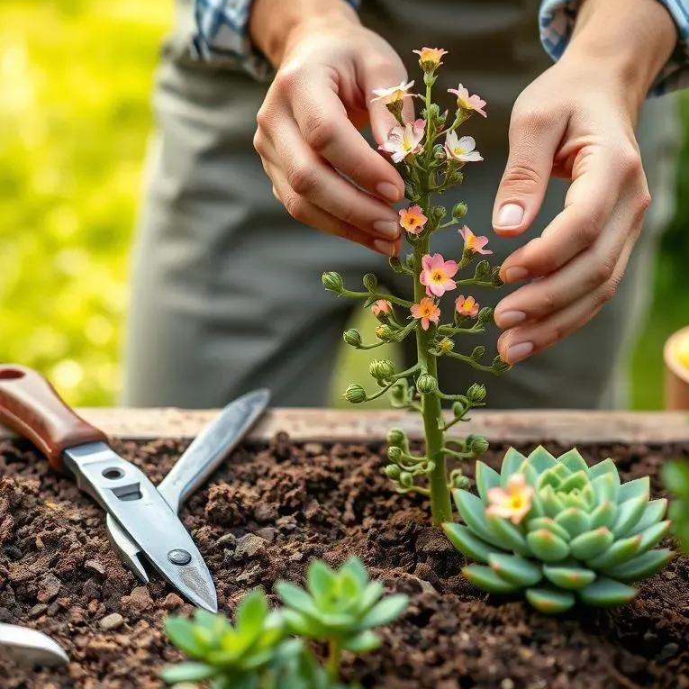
> closest to cam between the green stem seen at <431, 367> and the gray trousers?
The green stem.
> Quick check: the flower stalk wider than 0.2 m? Yes or no?
No.
> How long would the flower stalk be if I held it up to a ruler?
~0.238 m.
> How much length does the green stem seen at <431, 367> have?
~0.229 m.
> Report the point-to-point distance between the gray trousers seen at <276, 263> and the flower stalk seen at <432, 293>.
~0.421 m.
